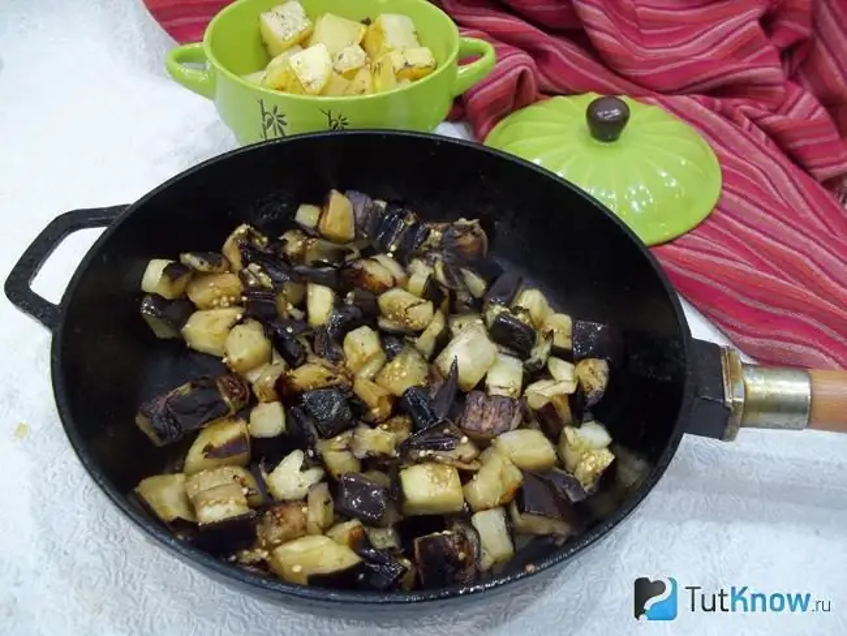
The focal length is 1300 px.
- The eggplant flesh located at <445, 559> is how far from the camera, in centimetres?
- Roughly 50.9 cm.
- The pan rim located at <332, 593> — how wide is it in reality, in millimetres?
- It's about 222 mm across.
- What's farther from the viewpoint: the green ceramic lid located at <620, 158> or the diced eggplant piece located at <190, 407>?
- the green ceramic lid
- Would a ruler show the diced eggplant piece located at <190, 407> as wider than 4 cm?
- No.
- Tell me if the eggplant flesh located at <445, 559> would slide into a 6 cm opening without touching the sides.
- Yes.
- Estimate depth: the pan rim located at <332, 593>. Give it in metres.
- 0.460 m.
